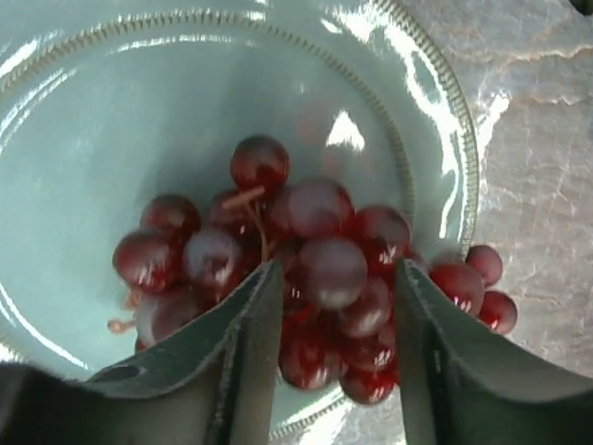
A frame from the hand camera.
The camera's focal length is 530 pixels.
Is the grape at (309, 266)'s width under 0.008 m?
No.
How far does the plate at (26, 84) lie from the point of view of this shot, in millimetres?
160 mm from the camera.
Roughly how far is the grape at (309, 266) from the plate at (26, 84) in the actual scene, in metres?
Approximately 0.104 m.
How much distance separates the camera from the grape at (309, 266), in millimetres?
About 146 mm from the camera.
